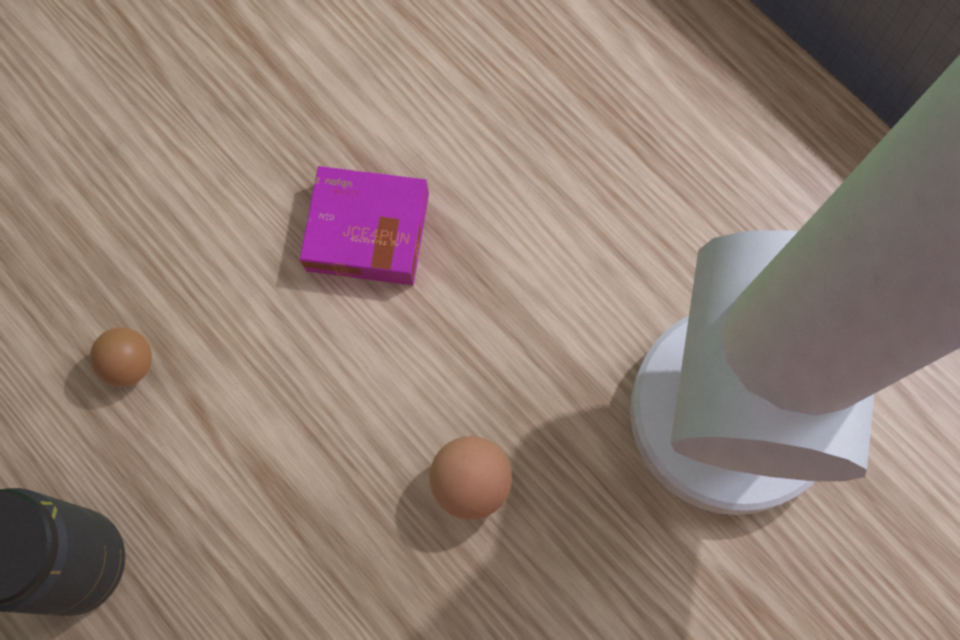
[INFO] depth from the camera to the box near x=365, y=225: 85.6 centimeters
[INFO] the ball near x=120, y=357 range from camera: 82.4 centimeters
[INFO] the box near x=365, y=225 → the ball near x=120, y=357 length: 19.6 centimeters
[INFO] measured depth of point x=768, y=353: 57.6 centimeters
